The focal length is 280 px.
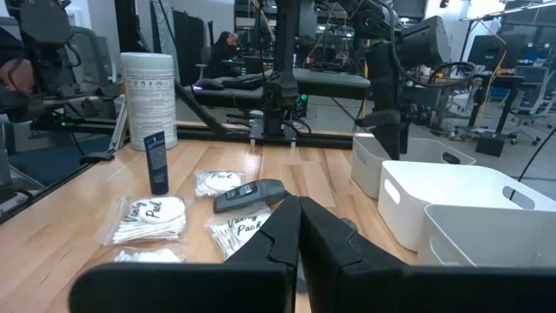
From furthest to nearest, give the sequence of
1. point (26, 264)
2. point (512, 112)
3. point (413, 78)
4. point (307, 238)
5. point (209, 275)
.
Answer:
point (512, 112) > point (413, 78) > point (26, 264) > point (307, 238) > point (209, 275)

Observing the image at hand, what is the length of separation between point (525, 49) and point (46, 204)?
5190 mm

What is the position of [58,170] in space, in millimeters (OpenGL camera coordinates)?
(-894, -51, -1146)

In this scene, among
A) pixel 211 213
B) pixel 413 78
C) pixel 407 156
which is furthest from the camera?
pixel 407 156

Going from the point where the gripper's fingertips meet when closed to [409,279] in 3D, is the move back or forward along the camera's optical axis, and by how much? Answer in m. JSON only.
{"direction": "back", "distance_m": 0.074}

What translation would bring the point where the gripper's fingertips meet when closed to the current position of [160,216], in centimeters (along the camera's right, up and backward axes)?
(-16.2, -5.8, -25.8)

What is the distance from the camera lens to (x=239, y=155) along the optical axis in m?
0.663

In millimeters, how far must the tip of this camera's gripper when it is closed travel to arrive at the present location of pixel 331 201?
391

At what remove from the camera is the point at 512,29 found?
3790mm

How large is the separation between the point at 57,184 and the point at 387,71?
597 mm

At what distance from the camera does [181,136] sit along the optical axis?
2.421 ft

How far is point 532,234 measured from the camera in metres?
0.335

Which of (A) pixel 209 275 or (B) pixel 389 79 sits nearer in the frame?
(A) pixel 209 275

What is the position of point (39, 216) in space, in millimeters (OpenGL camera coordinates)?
(-325, -80, -383)

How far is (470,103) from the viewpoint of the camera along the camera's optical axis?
4339 millimetres

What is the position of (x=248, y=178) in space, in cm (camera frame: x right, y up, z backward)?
(-5.3, -3.9, -54.3)

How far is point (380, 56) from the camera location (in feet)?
1.595

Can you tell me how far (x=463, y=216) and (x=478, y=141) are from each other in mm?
4097

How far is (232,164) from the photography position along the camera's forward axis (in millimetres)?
603

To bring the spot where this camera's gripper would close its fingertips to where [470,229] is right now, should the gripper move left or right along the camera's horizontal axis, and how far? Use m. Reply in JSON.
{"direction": "right", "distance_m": 0.222}

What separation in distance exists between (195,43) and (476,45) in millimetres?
4366

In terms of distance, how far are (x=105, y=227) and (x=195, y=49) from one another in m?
5.201

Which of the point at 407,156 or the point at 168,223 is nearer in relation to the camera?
the point at 168,223

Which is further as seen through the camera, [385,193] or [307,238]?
[385,193]

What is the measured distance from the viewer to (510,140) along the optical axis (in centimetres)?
386.1

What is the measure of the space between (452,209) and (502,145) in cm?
413.8

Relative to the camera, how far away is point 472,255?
344 millimetres
